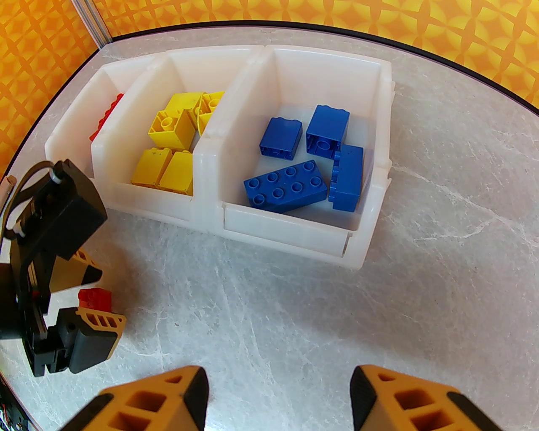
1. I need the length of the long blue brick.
6.3cm.
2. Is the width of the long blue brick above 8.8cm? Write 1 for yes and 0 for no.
0
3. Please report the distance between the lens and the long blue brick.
23.1cm.
